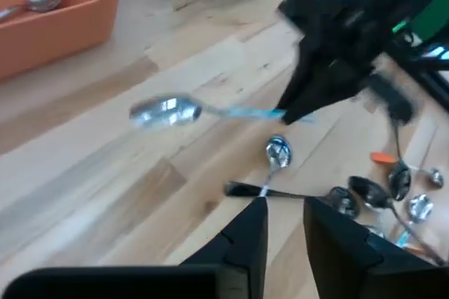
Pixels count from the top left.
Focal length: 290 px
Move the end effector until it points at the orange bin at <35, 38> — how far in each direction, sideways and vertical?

left 22.0 centimetres, up 7.3 centimetres

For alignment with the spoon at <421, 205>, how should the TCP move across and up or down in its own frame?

right 25.1 centimetres, down 17.0 centimetres

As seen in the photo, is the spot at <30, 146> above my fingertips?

yes

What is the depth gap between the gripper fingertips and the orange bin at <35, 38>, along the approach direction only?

18.7 centimetres

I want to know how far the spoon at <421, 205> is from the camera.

45.9 centimetres

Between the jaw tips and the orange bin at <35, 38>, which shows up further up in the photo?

the orange bin at <35, 38>

